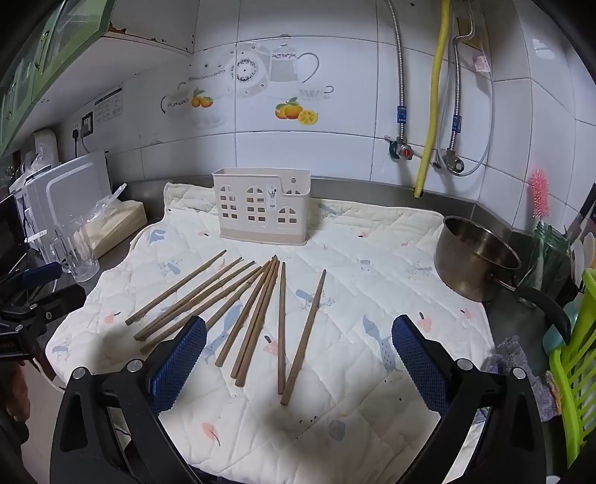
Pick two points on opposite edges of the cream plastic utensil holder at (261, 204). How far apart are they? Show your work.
Physical size ≈ 15.6 cm
Opposite edges: (258, 242), (262, 168)
Apparent size = √((262 − 258)² + (242 − 168)²) = 74 px
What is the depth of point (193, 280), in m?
0.361
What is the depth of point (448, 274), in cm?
34.3
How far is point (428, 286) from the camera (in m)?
0.351
